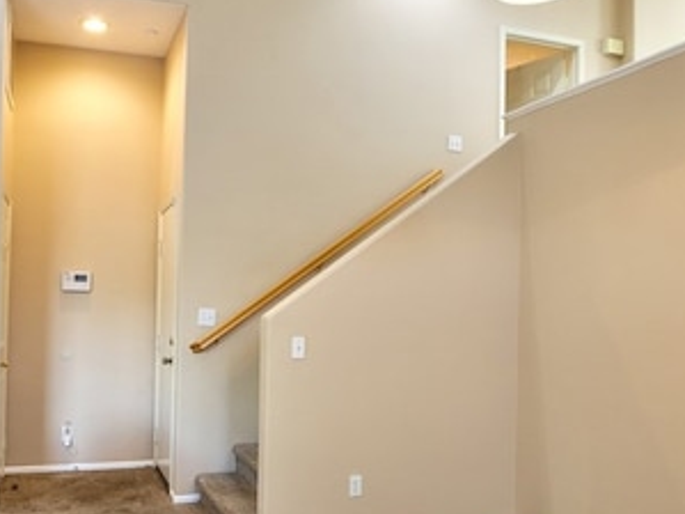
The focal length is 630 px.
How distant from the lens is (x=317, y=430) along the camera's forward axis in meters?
3.62

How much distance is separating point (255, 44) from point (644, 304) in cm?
323

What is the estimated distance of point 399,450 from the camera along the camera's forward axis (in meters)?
3.81

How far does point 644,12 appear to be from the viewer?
6213mm

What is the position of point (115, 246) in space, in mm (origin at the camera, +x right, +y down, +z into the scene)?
(-1983, -79, 5374)

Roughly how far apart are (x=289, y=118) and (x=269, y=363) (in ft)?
7.05

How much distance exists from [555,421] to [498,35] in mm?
3434

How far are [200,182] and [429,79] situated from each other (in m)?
2.14

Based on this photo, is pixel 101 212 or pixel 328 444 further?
pixel 101 212

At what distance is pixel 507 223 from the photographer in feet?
13.6

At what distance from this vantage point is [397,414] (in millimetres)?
3816

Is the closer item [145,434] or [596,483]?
[596,483]

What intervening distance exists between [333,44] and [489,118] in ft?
4.93

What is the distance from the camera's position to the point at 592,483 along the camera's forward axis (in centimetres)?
353

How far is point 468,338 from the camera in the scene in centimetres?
402

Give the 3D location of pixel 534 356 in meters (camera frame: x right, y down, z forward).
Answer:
(1.18, 0.63, 4.00)

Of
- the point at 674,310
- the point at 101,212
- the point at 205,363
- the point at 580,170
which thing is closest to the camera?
the point at 674,310

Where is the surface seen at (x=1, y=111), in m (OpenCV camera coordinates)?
(-2.34, -0.98, 4.21)

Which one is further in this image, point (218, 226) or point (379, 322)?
point (218, 226)

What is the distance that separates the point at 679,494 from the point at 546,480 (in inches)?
35.5

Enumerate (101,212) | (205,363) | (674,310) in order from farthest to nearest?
1. (101,212)
2. (205,363)
3. (674,310)

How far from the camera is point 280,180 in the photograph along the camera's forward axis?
4.84 m

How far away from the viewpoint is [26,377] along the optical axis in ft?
16.3
